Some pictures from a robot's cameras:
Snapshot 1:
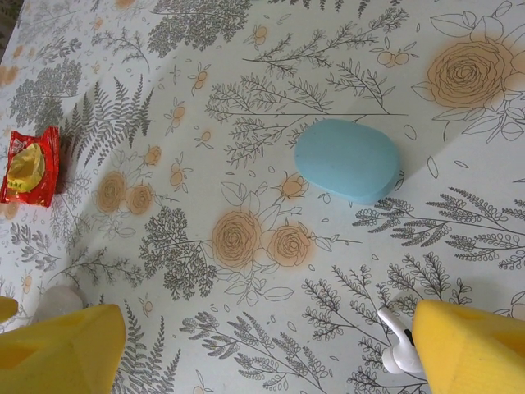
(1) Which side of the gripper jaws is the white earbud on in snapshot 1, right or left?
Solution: right
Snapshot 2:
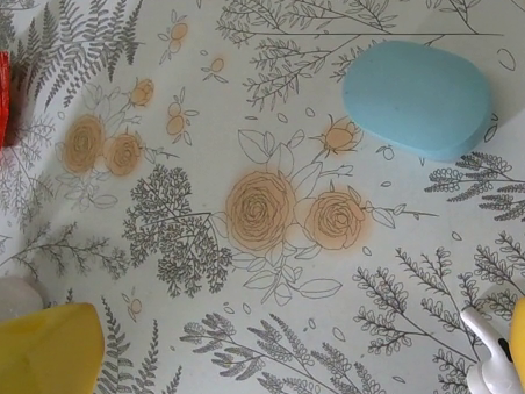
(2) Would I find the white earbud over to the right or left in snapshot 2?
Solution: right
